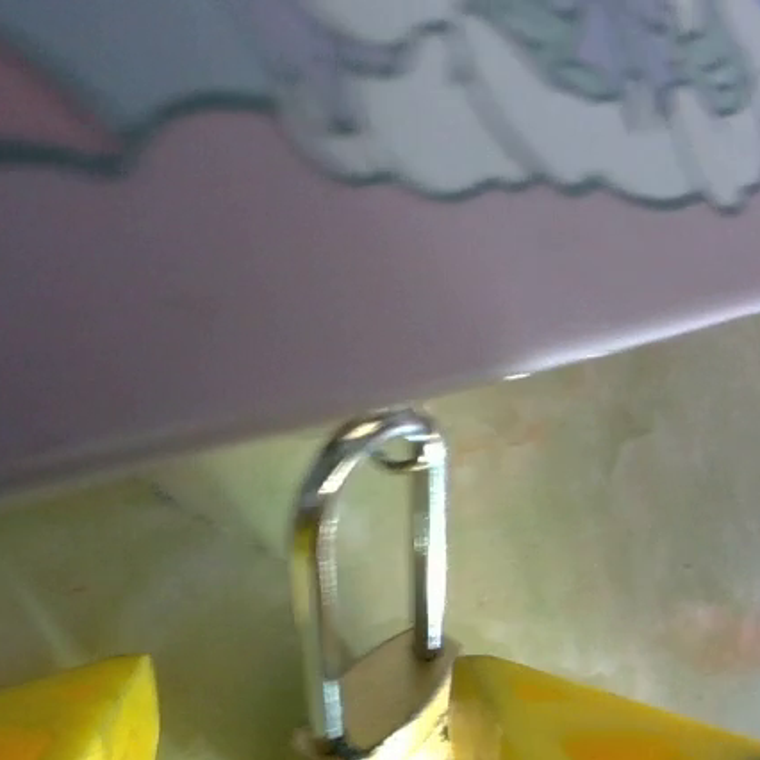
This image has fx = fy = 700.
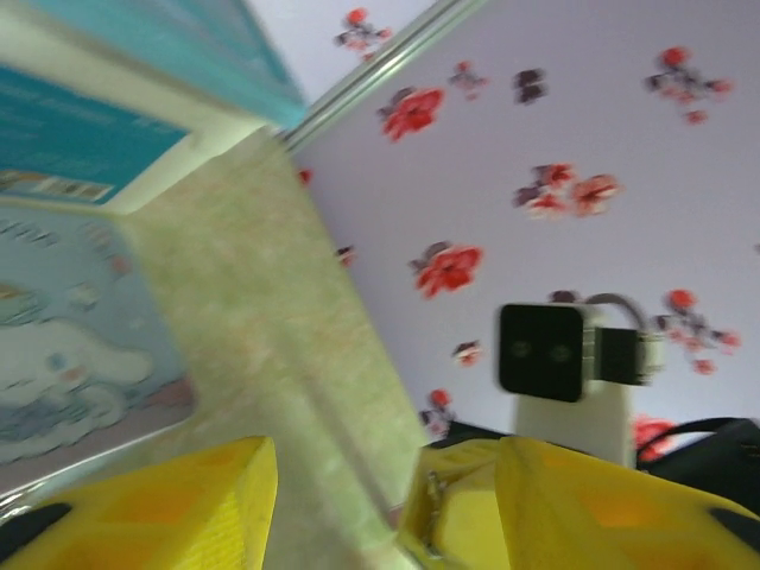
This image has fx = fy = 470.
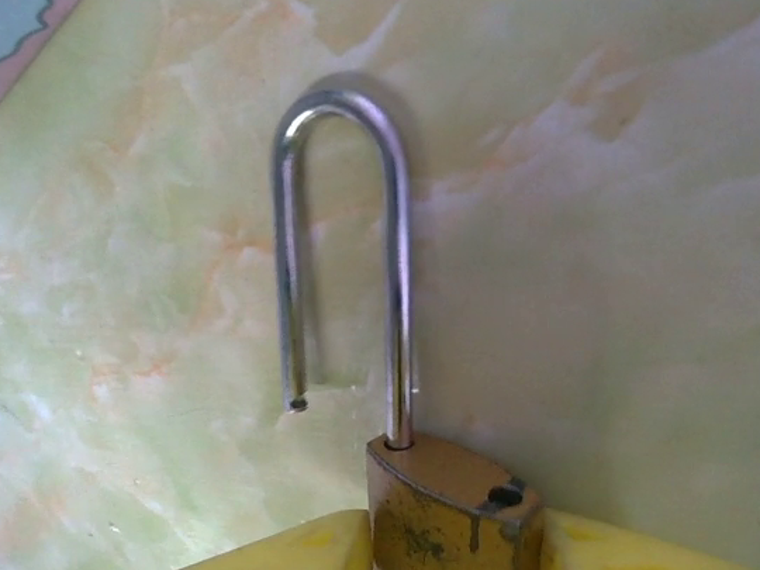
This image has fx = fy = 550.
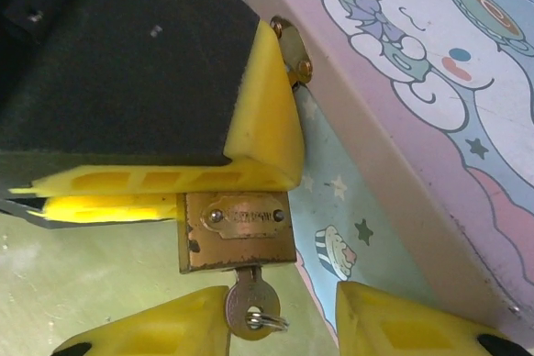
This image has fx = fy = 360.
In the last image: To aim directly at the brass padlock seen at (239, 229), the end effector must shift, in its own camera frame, up.
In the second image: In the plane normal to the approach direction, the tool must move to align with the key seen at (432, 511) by 1 cm to the right and 5 cm down.
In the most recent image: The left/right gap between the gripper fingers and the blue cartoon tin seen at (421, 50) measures 4 cm to the right.
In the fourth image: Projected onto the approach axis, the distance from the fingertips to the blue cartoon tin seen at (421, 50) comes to 3 cm.
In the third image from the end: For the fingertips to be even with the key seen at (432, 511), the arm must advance 2 cm.
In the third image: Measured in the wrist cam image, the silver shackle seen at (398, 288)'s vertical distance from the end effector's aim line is 4 cm up.
